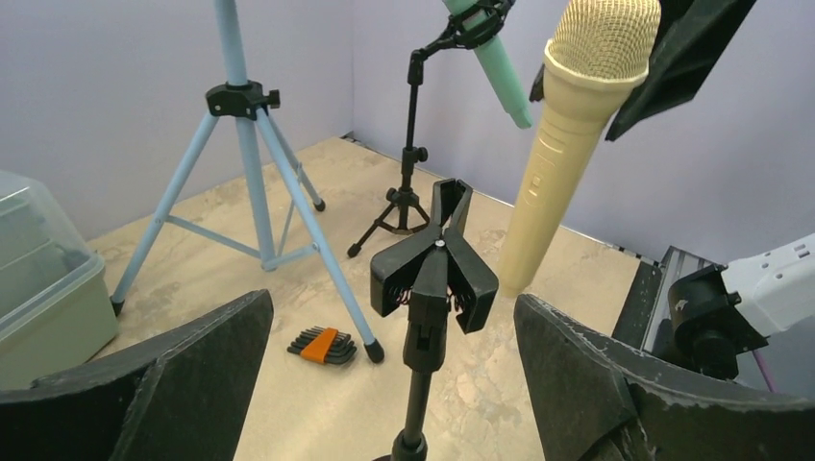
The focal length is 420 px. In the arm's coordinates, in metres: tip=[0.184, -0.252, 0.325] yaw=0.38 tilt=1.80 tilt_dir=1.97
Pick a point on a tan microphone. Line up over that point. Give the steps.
Tan microphone: at (598, 48)
Going straight down, the gripper lands: below the image
Error right in the image ≈ 0.086 m
Error up in the image ≈ 0.089 m
Image right, in the arm's axes = (cos(yaw), sin(yaw)) = (cos(0.38), sin(0.38)) = (0.929, 0.371)
Image up, in the arm's axes = (-sin(yaw), cos(yaw)) = (-0.371, 0.929)
Move = error right × image right + error up × image up = 0.086 × (0.929, 0.371) + 0.089 × (-0.371, 0.929) = (0.047, 0.115) m
Goal = tip + move = (0.184, -0.252) + (0.047, 0.115) = (0.231, -0.137) m
Distance to move = √(0.047² + 0.115²) = 0.124 m
Lined up already (within 0.02 m)? 0.124 ≥ 0.02, so no
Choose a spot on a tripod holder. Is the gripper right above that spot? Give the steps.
Tripod holder: at (432, 276)
Going straight down, the gripper lands: below the image
Error right in the image ≈ 0.015 m
Error up in the image ≈ 0.017 m
Image right, in the arm's axes = (cos(yaw), sin(yaw)) = (cos(0.38), sin(0.38)) = (0.929, 0.371)
Image up, in the arm's axes = (-sin(yaw), cos(yaw)) = (-0.371, 0.929)
Move = error right × image right + error up × image up = 0.015 × (0.929, 0.371) + 0.017 × (-0.371, 0.929) = (0.008, 0.021) m
Goal = tip + move = (0.184, -0.252) + (0.008, 0.021) = (0.192, -0.231) m
Distance to move = √(0.008² + 0.021²) = 0.022 m
Lined up (within 0.02 m)? 0.022 ≥ 0.02, so no
